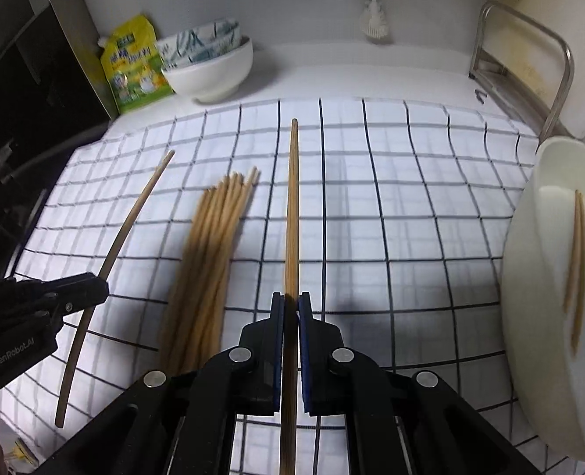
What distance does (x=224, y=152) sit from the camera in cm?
27.8

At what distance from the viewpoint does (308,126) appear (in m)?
0.277

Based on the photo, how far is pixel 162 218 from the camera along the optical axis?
242mm

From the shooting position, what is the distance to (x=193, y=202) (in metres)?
0.246

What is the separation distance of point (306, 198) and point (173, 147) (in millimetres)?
189

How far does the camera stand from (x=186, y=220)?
23.6 centimetres

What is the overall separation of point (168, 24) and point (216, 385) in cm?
50.9

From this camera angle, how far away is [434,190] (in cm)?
22.1

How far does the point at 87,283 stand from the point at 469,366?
25.7 centimetres

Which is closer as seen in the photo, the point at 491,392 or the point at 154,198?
the point at 491,392

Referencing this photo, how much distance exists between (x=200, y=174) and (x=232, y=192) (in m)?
0.053

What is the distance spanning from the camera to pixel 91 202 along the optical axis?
0.909 feet

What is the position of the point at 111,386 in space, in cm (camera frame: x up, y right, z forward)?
(-12.1, -14.7, 15.7)

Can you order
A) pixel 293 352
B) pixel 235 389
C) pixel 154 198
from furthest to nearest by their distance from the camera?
pixel 154 198 → pixel 293 352 → pixel 235 389

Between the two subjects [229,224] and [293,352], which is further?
[229,224]

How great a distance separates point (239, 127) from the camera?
29.0 cm

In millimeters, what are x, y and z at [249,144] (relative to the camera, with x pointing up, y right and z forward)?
(101, -47, 279)
